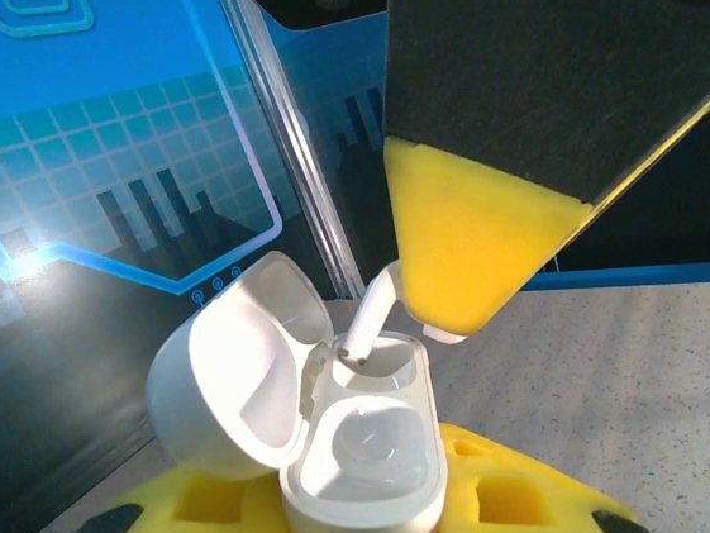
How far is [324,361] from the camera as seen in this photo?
0.09 meters

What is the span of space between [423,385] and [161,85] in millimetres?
697

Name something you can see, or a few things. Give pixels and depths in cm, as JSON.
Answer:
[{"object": "white charging case", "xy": [365, 479], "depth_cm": 6.1}]

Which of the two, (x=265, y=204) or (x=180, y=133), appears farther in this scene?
(x=265, y=204)

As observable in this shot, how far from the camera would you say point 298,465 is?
0.06 metres

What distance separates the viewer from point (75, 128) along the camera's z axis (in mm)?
582

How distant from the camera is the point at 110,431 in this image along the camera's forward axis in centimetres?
57.7

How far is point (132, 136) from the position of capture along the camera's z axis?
633 millimetres

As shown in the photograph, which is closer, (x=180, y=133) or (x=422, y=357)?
(x=422, y=357)

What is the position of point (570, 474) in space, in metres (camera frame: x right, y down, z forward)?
(0.152, 0.147, 0.342)

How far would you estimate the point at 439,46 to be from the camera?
2.98 inches

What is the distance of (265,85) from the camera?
77.3cm

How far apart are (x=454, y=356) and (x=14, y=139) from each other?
0.54 m

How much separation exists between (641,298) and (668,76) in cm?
52.6

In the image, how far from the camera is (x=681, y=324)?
17.75 inches

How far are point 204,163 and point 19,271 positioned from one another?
0.912 ft

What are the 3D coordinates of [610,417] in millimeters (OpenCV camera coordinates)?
(200, 118, 379)

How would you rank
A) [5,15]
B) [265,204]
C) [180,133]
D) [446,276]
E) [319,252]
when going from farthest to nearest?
[319,252]
[265,204]
[180,133]
[5,15]
[446,276]
